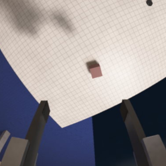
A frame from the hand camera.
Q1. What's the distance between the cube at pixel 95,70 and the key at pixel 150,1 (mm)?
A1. ~293 millimeters

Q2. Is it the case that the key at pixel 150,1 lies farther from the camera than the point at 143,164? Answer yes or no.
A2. Yes

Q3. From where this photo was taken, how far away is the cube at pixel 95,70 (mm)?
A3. ~319 millimeters

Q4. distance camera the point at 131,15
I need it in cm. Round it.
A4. ~27 centimeters

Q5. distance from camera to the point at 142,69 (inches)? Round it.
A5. ~14 inches

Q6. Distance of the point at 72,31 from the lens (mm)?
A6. ~300 millimeters

